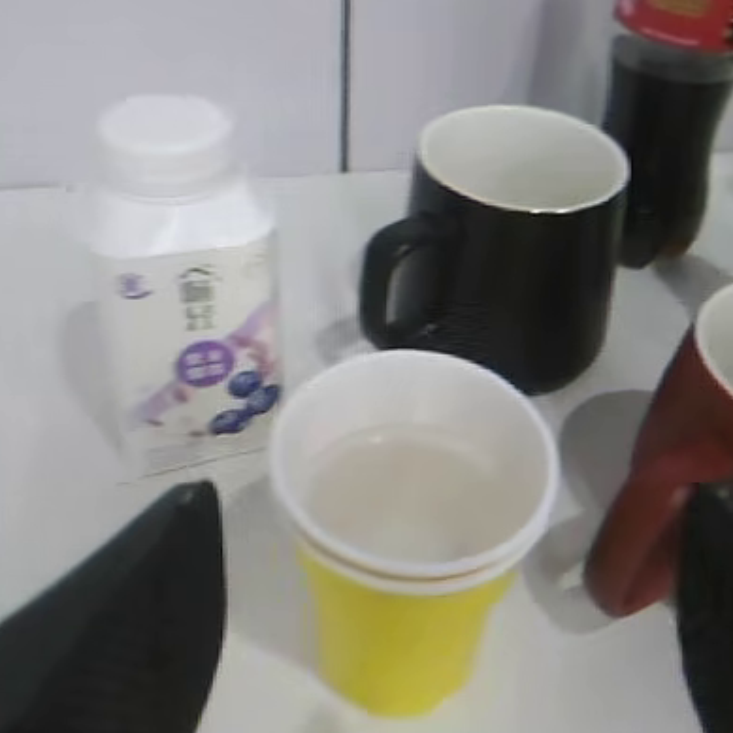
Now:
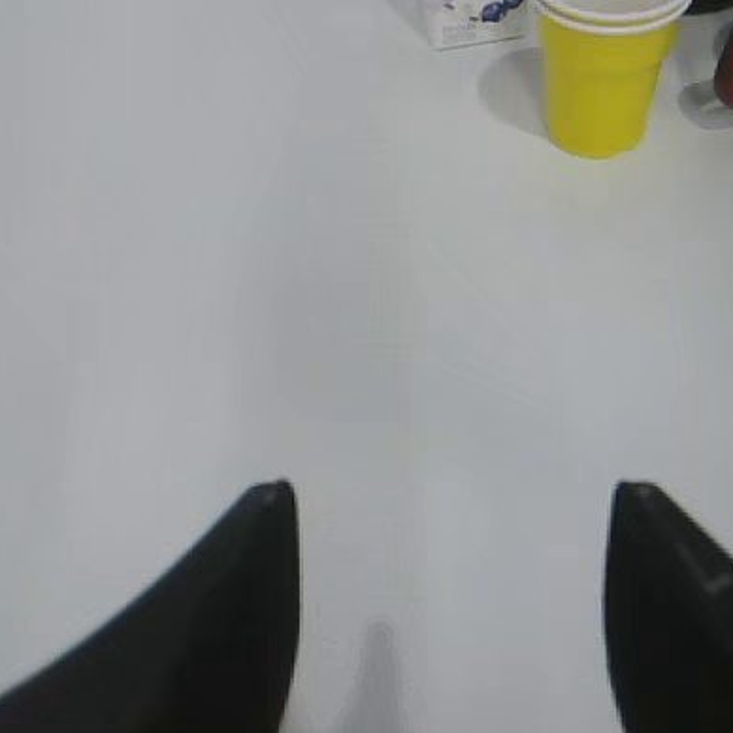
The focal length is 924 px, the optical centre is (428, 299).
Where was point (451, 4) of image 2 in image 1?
[157, 419]
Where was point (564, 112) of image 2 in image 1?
[343, 659]
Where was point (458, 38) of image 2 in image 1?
[173, 460]
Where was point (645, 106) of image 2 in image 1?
[478, 636]
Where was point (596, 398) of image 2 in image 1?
out of view
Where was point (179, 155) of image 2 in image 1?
out of view
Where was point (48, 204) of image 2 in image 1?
out of view
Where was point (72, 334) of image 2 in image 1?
out of view
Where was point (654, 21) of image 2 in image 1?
[494, 557]
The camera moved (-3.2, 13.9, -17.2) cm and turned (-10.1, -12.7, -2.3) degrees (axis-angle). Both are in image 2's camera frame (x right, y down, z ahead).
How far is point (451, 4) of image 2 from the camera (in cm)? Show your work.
Same point in image 1: (157, 419)
Lens distortion: small
With the camera's turn undone = (157, 419) rotated by (10.1, 12.7, 2.3) degrees = (369, 247)
Shift in y = 247 - 4 = 243 px
Pixels from centre = 247 - 299 = -52 px
Depth = (focal length * move down - pixels from centre * move ahead) / shift = (924 * 13.9 - (-52) * (-17.2)) / 243 = (12843.6 - 894.4) / 243 = 11949.2 / 243 = 49.2 cm
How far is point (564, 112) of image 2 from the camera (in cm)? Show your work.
Same point in image 1: (343, 659)
Lens distortion: small
With the camera's turn undone = (343, 659) rotated by (10.1, 12.7, 2.3) degrees = (538, 482)
Shift in y = 482 - 112 = 370 px
Pixels from centre = 482 - 299 = 183 px
Depth = (focal length * move down - pixels from centre * move ahead) / shift = (924 * 13.9 - 183 * (-17.2)) / 370 = (12843.6 - (-3147.6)) / 370 = 15991.2 / 370 = 43.2 cm
